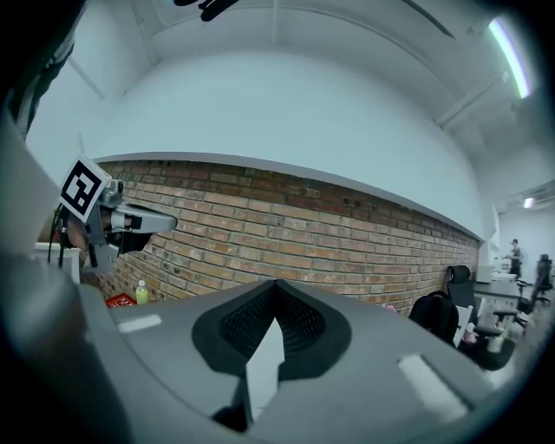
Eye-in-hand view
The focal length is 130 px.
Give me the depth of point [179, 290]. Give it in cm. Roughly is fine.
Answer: I'd say 53 centimetres.
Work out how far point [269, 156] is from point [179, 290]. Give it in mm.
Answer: approx 791 millimetres
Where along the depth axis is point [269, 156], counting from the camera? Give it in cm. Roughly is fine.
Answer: Roughly 52 centimetres.
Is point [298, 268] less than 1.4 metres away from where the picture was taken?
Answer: yes
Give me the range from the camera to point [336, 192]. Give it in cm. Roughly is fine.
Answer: Estimated at 67 centimetres.
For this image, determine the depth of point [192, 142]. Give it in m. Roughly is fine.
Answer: The camera is 0.51 metres from point [192, 142].
